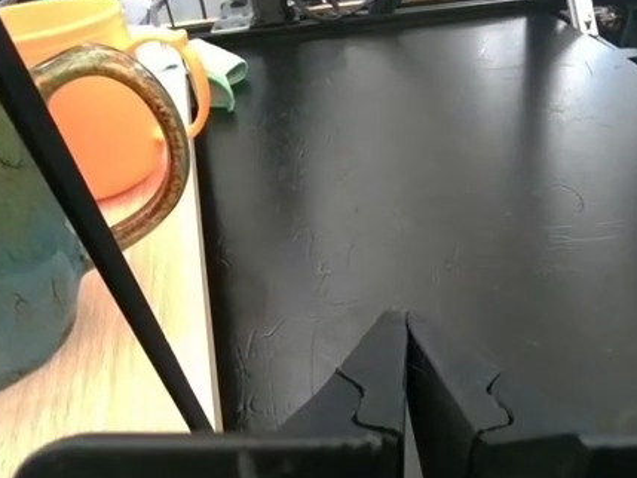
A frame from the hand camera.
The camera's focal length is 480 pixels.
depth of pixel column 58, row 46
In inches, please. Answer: 9.1 in.
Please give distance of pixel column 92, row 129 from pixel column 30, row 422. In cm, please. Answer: 14.8 cm.
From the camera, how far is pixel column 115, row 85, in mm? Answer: 255 mm.
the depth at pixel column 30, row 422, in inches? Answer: 6.8 in.
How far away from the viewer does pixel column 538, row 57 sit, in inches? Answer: 19.3 in.
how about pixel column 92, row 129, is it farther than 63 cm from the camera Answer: No.
